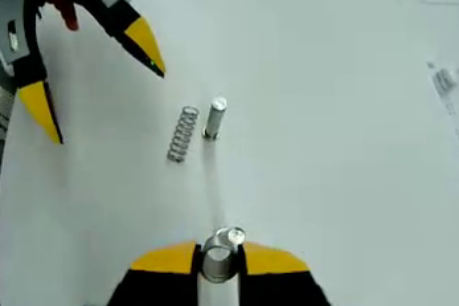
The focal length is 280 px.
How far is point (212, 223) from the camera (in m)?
0.22
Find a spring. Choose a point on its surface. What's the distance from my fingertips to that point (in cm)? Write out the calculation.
Where the fingertips would meet: pixel (228, 240), depth ≈ 12.5 cm
Spring: pixel (184, 129), depth ≈ 25.5 cm
Forward = object depth - fingertip depth = 25.5 - 12.5 = 13.0 cm
Right of the fingertips ≈ -3.7 cm
Down from the fingertips ≈ -4.7 cm
Straight-line distance = sqrt(forward^2 + right^2 + down^2) = sqrt(13.0^2 + (-3.7)^2 + (-4.7)^2) = 14.3 cm
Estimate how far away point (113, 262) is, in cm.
19.5
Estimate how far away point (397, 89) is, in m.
0.33
